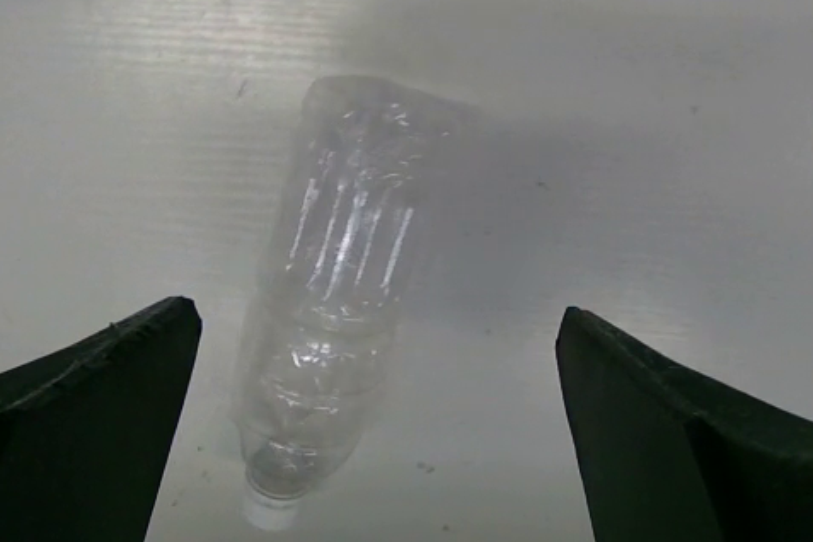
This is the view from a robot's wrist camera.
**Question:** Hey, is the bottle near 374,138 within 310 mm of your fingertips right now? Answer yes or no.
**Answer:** yes

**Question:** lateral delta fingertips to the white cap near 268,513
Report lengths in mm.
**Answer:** left by 65 mm

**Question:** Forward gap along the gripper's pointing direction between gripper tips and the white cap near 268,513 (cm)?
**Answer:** 3.0 cm

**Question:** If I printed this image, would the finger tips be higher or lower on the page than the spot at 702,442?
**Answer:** higher

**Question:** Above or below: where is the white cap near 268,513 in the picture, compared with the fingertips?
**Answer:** below

